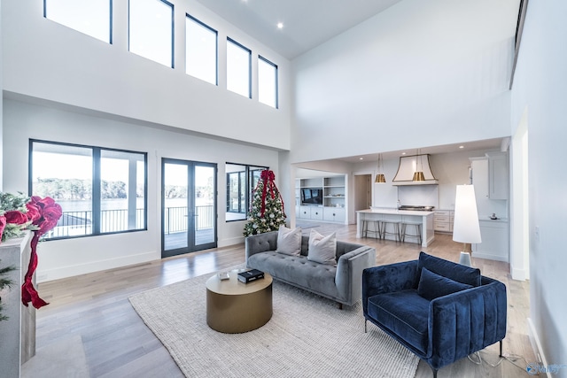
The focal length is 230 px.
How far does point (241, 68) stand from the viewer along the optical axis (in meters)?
6.38

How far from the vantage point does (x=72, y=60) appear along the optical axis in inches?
145

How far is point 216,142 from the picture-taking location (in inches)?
248

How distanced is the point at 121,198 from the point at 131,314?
9.07 ft

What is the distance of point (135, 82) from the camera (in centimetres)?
431

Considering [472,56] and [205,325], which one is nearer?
[205,325]

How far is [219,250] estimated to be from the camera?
596 cm

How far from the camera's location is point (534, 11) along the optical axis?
2152 millimetres

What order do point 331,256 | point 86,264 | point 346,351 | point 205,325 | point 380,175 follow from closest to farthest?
point 346,351, point 205,325, point 331,256, point 86,264, point 380,175

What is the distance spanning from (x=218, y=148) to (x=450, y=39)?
5699 millimetres

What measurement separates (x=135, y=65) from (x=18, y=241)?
4021 mm

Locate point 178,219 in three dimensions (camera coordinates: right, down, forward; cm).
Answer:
(-254, 75, 564)

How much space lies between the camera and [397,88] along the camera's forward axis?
17.5ft

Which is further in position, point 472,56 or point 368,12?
point 368,12

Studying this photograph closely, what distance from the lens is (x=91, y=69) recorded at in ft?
12.6

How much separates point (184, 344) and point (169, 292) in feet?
4.54

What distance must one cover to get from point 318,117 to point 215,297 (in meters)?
5.62

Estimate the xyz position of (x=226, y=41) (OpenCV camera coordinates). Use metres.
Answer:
(-1.44, -3.73, 5.89)

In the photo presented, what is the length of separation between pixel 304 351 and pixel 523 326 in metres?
2.54

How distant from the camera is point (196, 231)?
5.91 meters

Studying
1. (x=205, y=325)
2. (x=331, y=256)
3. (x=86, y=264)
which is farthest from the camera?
(x=86, y=264)

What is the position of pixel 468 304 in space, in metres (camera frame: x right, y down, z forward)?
(1.43, 0.89, 1.81)

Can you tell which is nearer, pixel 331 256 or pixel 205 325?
pixel 205 325
